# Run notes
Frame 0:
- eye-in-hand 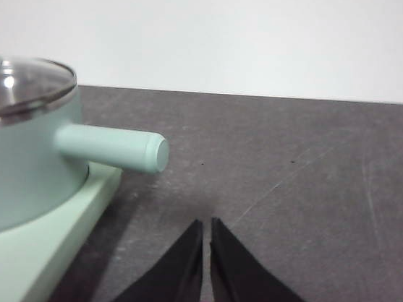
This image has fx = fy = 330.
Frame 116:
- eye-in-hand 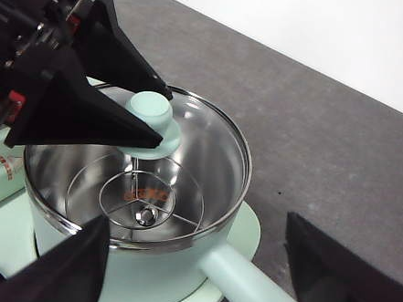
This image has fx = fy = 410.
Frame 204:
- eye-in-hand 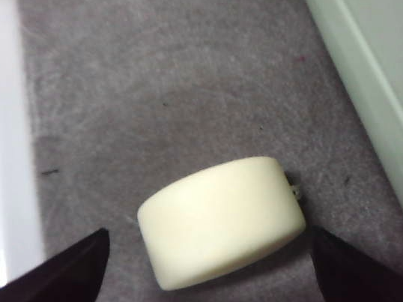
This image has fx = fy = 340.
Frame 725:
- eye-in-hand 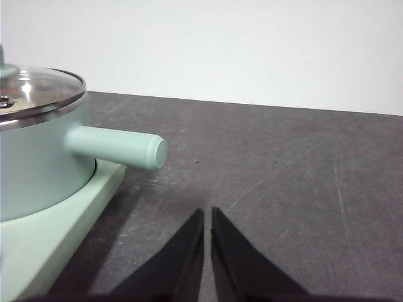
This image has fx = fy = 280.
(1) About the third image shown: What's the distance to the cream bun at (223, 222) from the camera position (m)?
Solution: It's about 0.115 m away.
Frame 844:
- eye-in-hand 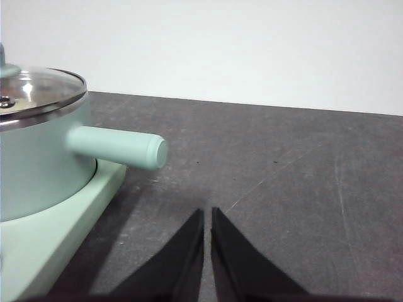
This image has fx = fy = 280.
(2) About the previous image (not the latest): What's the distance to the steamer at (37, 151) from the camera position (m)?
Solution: The camera is 0.232 m from the steamer at (37, 151).
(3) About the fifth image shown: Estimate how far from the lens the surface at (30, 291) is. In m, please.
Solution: Close to 0.191 m.
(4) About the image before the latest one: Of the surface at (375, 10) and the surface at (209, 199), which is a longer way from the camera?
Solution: My answer is the surface at (375, 10).
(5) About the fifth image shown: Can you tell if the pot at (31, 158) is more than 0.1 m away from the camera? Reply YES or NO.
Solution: YES
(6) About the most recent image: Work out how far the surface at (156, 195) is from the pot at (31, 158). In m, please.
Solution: Roughly 0.170 m in a straight line.
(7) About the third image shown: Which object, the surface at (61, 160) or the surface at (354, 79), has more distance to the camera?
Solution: I'd go with the surface at (61, 160).
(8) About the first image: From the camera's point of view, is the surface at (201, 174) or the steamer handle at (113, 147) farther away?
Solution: The surface at (201, 174), it's more distant.
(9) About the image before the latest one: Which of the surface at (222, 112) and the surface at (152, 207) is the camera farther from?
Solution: The surface at (222, 112) sits farther back.
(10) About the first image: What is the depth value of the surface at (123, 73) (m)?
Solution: About 0.746 m from the camera.
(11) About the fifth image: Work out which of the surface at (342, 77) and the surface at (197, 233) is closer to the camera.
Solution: The surface at (197, 233) is closer.
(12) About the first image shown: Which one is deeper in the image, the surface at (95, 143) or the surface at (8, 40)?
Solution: Probably the surface at (8, 40).
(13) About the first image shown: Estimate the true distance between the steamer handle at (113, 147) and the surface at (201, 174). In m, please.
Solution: Close to 0.202 m.
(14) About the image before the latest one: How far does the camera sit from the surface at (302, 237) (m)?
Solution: Maybe 0.320 m.
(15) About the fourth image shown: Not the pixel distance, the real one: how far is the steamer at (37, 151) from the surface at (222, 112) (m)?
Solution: Estimated: 0.483 m.
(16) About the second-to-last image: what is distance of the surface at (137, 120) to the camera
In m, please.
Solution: Looks like 0.597 m.
